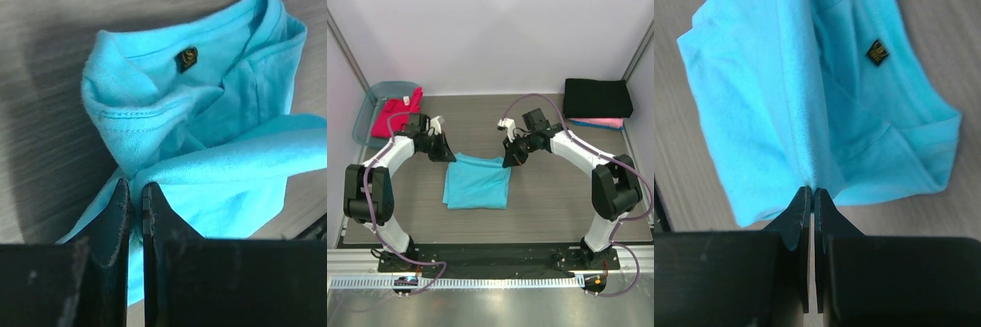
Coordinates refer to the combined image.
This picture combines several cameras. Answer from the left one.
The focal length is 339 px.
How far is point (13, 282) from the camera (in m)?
0.03
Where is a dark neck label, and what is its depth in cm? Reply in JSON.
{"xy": [187, 58], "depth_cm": 23.6}
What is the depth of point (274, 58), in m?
0.28
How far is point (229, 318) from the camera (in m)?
0.03
